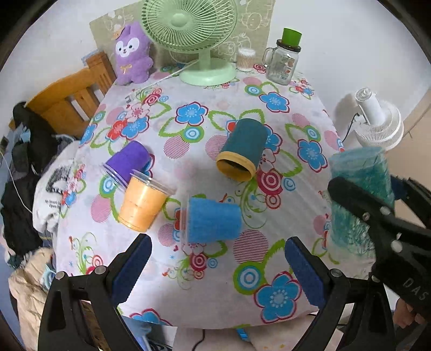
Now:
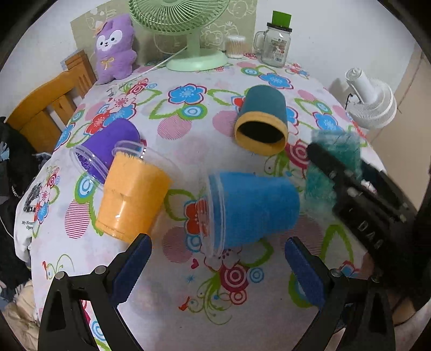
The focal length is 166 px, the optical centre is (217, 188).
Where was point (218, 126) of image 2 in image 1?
[209, 150]
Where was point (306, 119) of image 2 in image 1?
[288, 147]
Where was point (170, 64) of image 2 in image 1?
[183, 75]
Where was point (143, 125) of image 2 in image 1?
[154, 141]
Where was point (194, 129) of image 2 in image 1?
[190, 151]
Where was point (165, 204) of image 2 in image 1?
[163, 208]
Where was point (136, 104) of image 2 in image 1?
[149, 117]
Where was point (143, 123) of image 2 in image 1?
[153, 139]
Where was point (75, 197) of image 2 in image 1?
[100, 192]
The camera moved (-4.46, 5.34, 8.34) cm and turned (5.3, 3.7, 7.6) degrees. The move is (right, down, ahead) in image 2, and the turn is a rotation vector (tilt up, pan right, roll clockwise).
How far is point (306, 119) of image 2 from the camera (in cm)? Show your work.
Same point in image 1: (288, 147)
Lens distortion: too large to triangulate
Estimated depth ≈ 25.6 cm
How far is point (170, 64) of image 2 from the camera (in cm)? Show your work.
Same point in image 1: (183, 75)
Lens distortion: too large to triangulate
Estimated depth ≈ 34.6 cm
